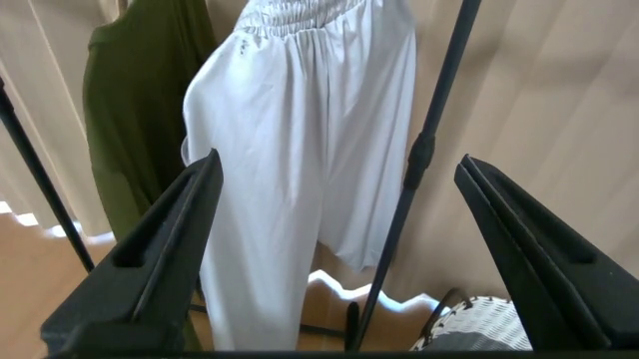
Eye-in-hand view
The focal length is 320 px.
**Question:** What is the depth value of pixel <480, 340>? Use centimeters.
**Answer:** 79.0

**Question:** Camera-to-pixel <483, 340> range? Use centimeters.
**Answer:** 79.0

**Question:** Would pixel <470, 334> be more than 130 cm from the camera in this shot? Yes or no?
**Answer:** No.

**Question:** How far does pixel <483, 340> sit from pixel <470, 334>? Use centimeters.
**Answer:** 4.8

